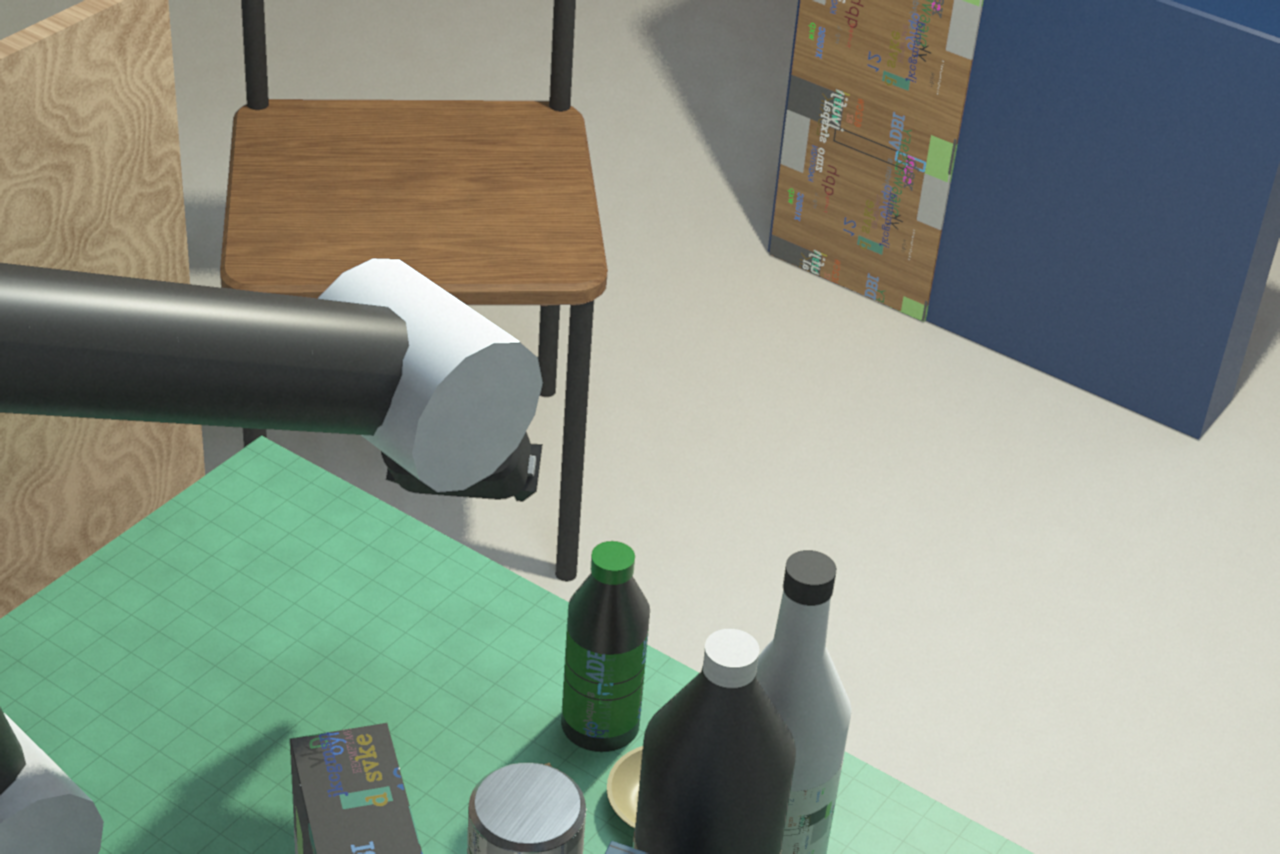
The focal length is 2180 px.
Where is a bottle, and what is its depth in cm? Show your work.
Position in the image: (605, 653)
Endpoints: (566, 643), (646, 649)
Size in the image = √((646 - 566)² + (649 - 643)²) = 80 px
Real size ≈ 5.5 cm
Distance from the camera = focal length · real size / size in the image = 2180 · 5.5 / 80 = 149.9 cm
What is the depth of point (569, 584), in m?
2.754
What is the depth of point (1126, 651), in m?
2.724
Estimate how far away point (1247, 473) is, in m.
3.020
